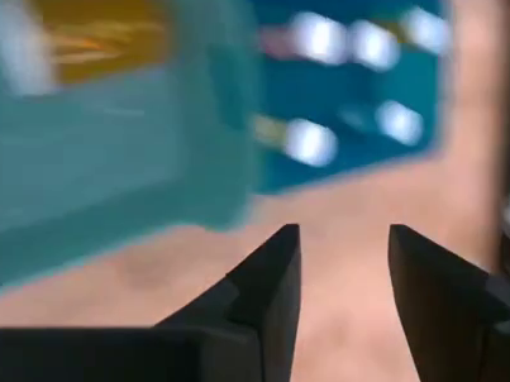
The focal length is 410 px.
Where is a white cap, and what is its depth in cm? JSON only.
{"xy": [375, 44], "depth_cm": 26.8}
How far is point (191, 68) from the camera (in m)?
0.232
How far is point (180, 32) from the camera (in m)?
0.226
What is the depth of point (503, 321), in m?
0.059
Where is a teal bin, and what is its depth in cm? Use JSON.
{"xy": [46, 177], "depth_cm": 22.4}
